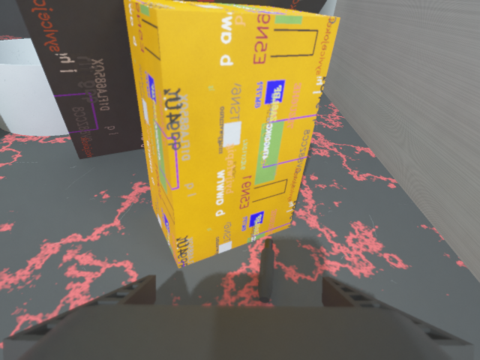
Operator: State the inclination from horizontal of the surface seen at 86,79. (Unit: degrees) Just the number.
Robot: 55
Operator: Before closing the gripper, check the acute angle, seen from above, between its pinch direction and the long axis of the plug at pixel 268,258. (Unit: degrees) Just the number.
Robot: 82
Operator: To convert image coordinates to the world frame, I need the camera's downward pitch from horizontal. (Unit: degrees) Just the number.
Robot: 35
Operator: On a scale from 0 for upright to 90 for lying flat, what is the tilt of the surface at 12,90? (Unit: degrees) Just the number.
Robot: 2
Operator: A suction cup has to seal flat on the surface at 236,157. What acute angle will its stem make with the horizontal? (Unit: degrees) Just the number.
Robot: 0
